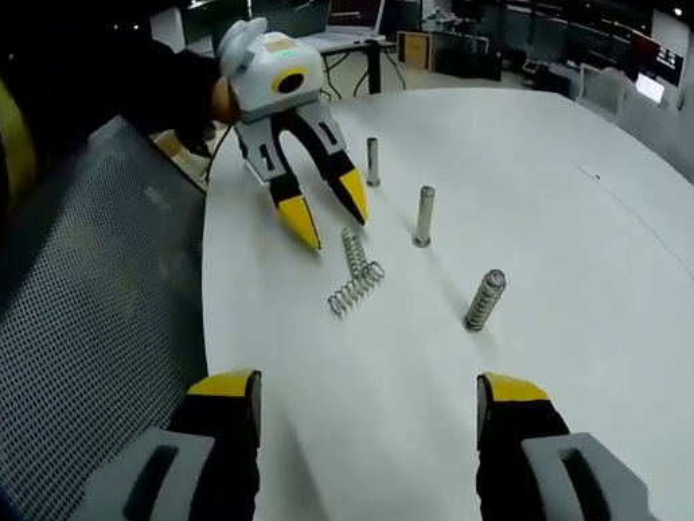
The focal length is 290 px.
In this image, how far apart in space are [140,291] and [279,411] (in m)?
0.156

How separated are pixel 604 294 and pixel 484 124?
406 millimetres

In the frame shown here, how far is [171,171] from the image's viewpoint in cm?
30.6

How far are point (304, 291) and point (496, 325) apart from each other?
0.519 feet

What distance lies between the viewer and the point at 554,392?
14.9 cm

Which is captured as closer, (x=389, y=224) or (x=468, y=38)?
(x=389, y=224)

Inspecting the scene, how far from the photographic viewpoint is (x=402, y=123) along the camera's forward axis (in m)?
0.469

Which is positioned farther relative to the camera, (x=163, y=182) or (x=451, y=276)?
(x=163, y=182)

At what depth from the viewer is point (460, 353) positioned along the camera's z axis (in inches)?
7.28

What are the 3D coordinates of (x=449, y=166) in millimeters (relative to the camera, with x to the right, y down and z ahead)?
(139, -128, 354)

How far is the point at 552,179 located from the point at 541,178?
0.020 m

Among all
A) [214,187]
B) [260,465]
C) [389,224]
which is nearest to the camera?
[260,465]

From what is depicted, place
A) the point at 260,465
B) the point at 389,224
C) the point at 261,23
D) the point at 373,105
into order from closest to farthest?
the point at 260,465 < the point at 261,23 < the point at 389,224 < the point at 373,105

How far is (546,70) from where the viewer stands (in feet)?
8.792

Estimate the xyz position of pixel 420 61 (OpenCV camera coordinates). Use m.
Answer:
(1.193, -3.360, 3.837)

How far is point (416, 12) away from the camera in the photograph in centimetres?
353.4

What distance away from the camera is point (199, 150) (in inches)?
11.50

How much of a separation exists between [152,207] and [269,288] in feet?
0.552

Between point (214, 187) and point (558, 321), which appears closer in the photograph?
point (558, 321)

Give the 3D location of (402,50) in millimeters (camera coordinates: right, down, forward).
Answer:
(924, -3663, 3920)

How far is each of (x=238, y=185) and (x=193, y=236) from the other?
10.1cm

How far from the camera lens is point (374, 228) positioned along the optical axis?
281 mm

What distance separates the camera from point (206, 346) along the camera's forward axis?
20.5 centimetres
